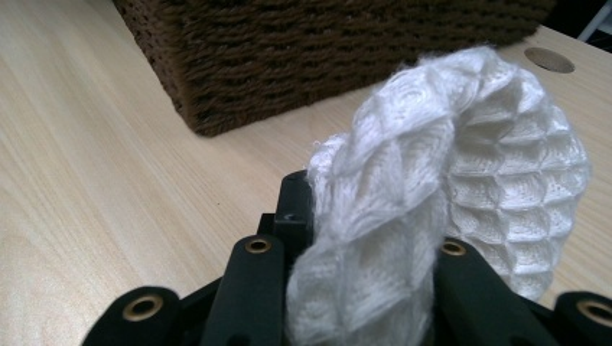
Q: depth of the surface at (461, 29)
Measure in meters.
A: 0.275 metres
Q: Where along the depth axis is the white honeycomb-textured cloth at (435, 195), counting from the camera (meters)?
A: 0.066 metres
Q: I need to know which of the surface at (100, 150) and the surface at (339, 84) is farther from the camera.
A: The surface at (339, 84)
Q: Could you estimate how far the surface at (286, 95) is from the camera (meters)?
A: 0.219 metres
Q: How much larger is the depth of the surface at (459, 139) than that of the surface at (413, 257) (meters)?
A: 0.022 metres
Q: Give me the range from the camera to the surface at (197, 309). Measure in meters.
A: 0.067 metres
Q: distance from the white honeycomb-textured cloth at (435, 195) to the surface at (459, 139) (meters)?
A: 0.029 metres
